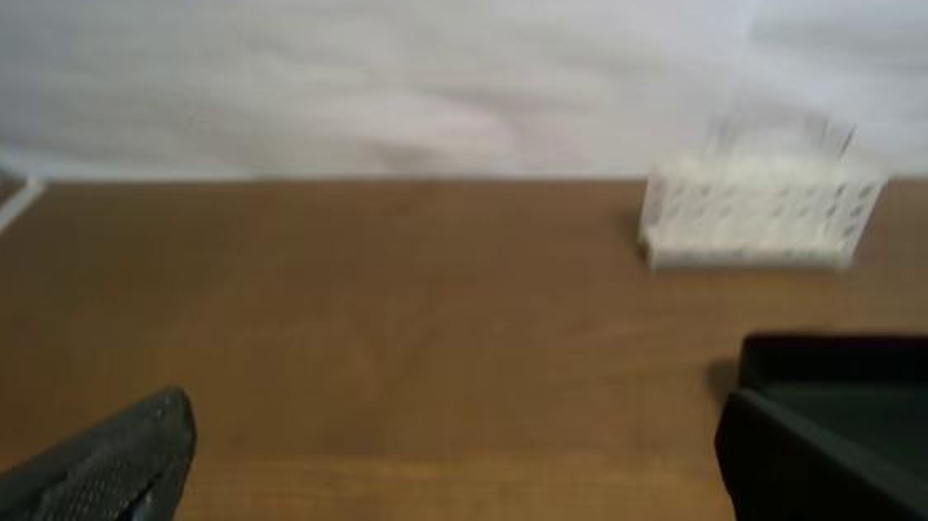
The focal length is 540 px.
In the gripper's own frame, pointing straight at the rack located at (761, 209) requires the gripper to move down.
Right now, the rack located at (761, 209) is 0.45m from the gripper tips.
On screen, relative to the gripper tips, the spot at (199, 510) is lower.
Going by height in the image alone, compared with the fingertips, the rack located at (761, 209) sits higher.
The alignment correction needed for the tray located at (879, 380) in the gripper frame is 0.27m right and 0.18m down.
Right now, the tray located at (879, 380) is 0.39m from the gripper tips.
